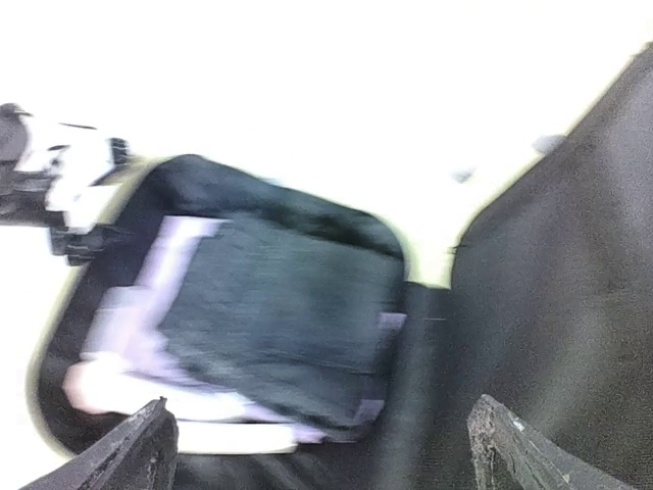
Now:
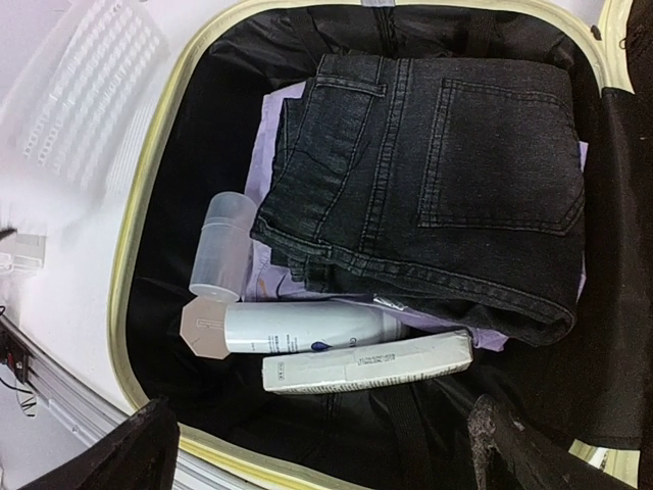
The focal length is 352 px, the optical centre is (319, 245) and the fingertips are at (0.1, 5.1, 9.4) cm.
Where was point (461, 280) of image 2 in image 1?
[293, 390]
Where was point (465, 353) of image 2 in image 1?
[292, 440]
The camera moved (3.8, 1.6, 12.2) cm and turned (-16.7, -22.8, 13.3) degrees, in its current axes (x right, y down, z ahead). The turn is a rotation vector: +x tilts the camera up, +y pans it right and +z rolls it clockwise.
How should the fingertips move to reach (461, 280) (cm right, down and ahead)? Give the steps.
Same point in image 1: (293, 390)
Lens distortion: small
Corrected for the turn = (293, 390) rotated by (16.7, 22.8, -13.3) degrees = (457, 271)
Shift in y = 271 - 280 = -9 px, too small to triangulate
Depth by eye ≈ 21.8 cm
Right of the camera ≈ 9.4 cm
Down from the camera ≈ 2.3 cm
Offset = (right, down, depth) - fingertips = (9.4, 2.3, 21.8) - (0.1, 5.1, 9.4) = (9.3, -2.8, 12.4) cm
Between the fingers? no
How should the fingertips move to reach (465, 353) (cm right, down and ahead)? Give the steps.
Same point in image 1: (292, 440)
Lens distortion: too large to triangulate
Depth by eye ≈ 23.3 cm
Right of the camera ≈ 10.7 cm
Down from the camera ≈ 7.8 cm
Offset = (right, down, depth) - fingertips = (10.7, 7.8, 23.3) - (0.1, 5.1, 9.4) = (10.6, 2.7, 13.9) cm
Between the fingers? no
